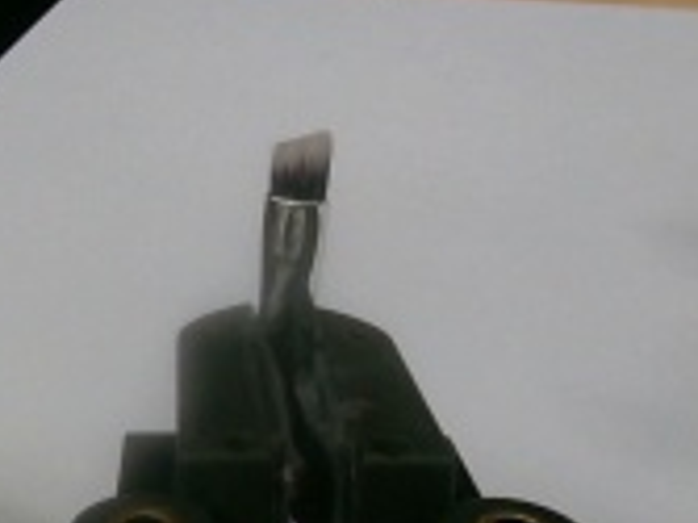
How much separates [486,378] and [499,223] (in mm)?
69

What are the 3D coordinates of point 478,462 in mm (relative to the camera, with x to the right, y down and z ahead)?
(37, 60, 274)

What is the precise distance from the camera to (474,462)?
0.900 ft

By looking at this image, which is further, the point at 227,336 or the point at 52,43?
the point at 52,43

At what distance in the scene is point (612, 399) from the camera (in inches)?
11.15

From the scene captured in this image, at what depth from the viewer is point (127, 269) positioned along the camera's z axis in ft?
1.163

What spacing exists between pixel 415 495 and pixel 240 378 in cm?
2.3

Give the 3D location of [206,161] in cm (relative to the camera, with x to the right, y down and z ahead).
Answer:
(-6.2, -4.3, 39.4)

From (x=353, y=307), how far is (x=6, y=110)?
0.238 meters

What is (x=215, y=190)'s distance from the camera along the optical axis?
0.380m

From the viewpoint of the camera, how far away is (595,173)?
0.351 m

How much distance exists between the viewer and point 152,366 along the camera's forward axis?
12.50 inches

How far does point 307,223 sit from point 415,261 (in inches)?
9.36

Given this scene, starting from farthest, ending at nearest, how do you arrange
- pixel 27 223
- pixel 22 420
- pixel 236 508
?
pixel 27 223 > pixel 22 420 > pixel 236 508

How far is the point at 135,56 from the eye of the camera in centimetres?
46.5

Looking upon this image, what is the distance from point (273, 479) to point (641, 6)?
1.369 ft

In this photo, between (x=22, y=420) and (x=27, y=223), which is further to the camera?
(x=27, y=223)

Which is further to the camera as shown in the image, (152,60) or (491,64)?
(152,60)

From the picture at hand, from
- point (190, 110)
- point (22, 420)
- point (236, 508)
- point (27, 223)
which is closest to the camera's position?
point (236, 508)

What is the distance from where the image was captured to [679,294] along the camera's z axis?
307 mm

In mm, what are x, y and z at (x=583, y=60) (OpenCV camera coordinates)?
(91, -80, 397)

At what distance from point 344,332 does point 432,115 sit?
0.977 feet

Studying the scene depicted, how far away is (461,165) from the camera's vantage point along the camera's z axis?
36.5cm
